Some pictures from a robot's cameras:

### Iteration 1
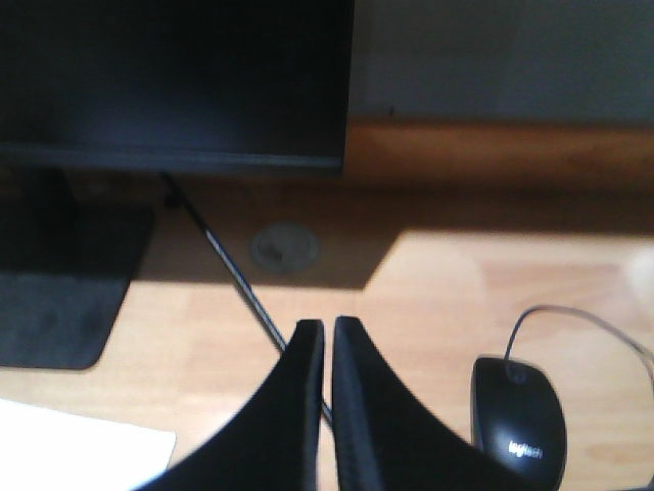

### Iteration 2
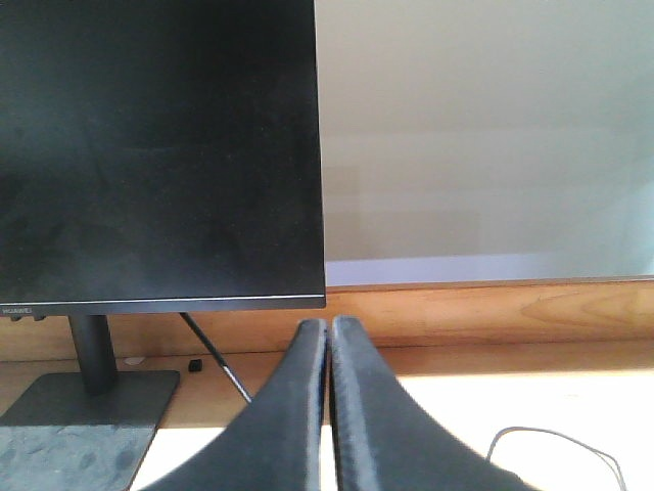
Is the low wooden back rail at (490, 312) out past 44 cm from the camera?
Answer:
yes
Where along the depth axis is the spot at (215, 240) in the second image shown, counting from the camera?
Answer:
43.2 cm
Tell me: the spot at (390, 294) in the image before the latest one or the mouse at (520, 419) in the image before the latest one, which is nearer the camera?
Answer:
the mouse at (520, 419) in the image before the latest one
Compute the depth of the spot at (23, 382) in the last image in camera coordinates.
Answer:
61.5 cm
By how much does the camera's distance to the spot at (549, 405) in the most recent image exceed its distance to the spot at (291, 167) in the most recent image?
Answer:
13.3 cm
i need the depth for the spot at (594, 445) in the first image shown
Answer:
36.6 cm
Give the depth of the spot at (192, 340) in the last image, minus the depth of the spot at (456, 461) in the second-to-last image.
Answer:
59.6 cm
